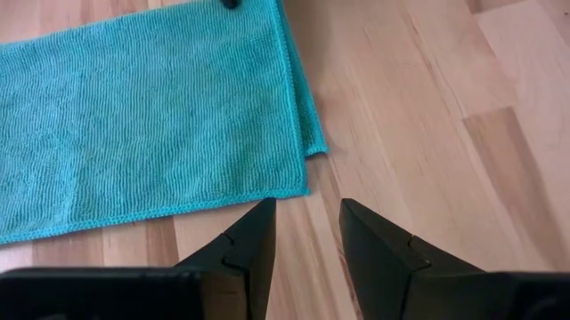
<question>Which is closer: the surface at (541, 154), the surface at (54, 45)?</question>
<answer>the surface at (541, 154)</answer>
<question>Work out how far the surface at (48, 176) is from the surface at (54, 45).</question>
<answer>0.091 metres</answer>
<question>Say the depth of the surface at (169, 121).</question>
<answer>0.166 metres</answer>
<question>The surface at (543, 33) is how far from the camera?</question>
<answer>0.161 metres</answer>
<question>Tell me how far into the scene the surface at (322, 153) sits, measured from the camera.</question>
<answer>0.155 metres</answer>
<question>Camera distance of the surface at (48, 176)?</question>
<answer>0.166 metres</answer>
